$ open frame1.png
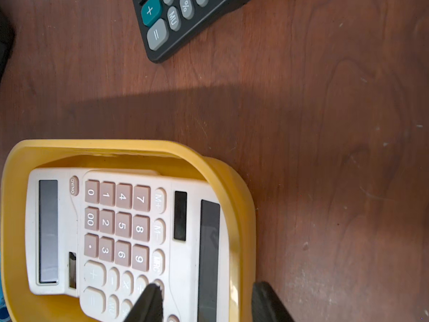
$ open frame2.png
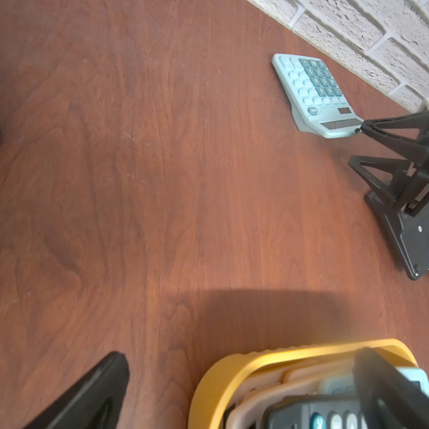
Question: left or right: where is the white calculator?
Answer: Right.

